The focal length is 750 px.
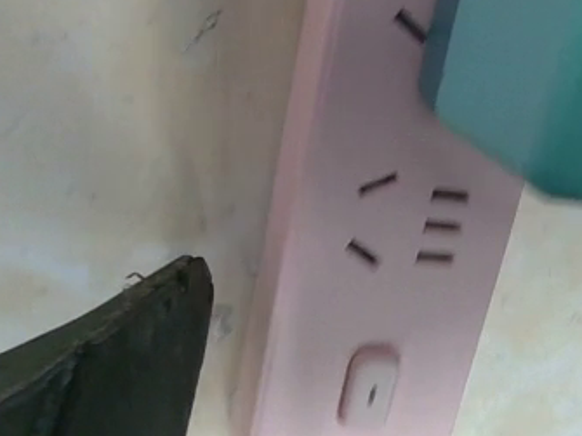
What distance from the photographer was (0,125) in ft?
0.491

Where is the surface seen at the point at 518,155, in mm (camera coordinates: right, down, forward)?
(28, -8, 90)

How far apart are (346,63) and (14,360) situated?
2.58 inches

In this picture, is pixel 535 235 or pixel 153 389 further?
pixel 535 235

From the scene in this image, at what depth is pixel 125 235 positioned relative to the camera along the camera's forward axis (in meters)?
0.162

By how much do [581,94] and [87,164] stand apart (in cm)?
10.2

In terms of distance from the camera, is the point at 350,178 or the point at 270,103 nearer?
the point at 350,178

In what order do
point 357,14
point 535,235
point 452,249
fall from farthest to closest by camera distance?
1. point 535,235
2. point 452,249
3. point 357,14

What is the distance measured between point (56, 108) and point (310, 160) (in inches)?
2.06

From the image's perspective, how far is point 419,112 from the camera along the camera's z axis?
0.425ft

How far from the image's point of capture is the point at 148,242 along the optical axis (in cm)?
16.3

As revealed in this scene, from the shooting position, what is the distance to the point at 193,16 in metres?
0.146

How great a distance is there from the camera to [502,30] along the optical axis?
9.5 centimetres

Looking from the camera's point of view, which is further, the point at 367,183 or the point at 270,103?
the point at 270,103

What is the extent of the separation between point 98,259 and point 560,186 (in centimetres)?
10.5

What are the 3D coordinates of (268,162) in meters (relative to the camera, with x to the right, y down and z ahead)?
(-0.004, -0.012, 0.160)

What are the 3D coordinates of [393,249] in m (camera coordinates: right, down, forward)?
(0.019, 0.006, 0.140)

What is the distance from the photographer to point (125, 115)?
152mm

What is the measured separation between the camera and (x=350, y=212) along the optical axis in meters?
0.135

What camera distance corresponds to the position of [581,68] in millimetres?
82

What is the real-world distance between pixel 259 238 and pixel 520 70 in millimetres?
86

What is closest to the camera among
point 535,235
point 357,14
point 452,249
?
point 357,14

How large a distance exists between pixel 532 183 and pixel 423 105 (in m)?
0.044
